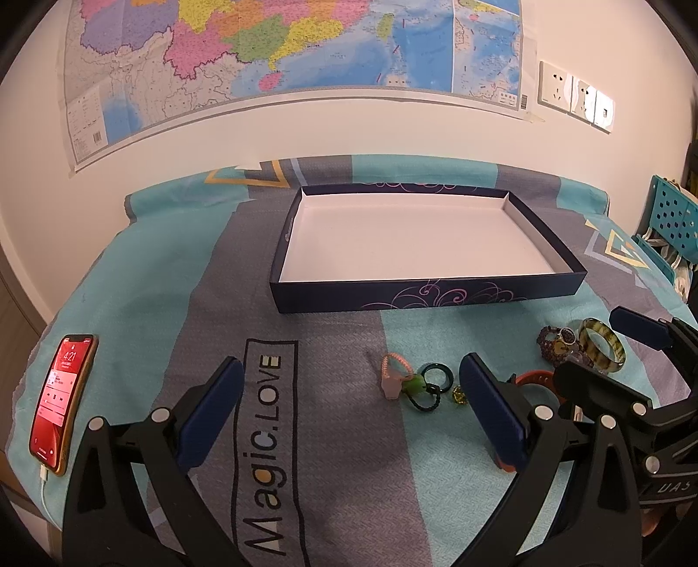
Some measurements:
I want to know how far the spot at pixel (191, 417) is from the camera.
about 2.4in

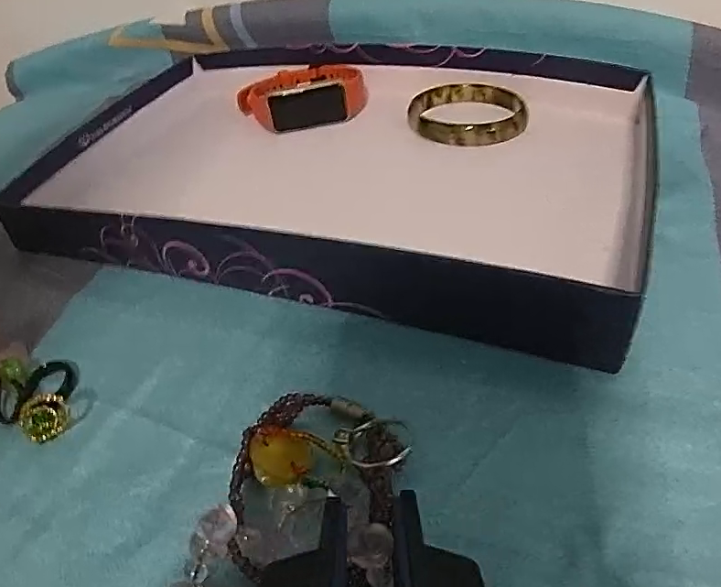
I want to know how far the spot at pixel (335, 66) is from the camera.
about 12.8in

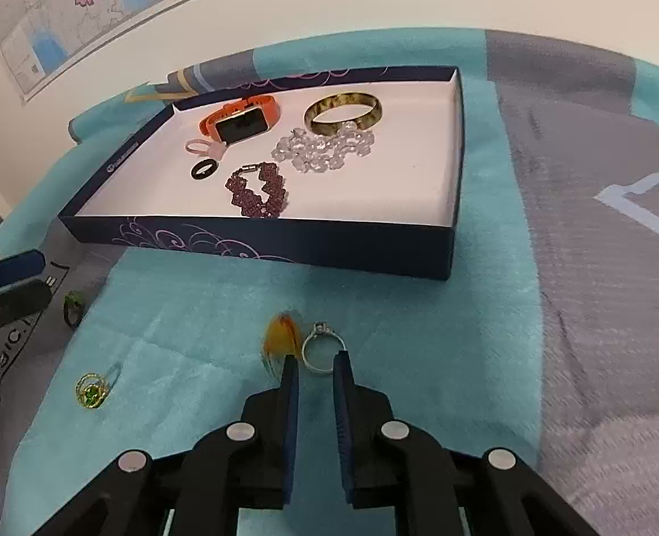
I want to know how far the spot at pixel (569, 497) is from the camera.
about 3.0in

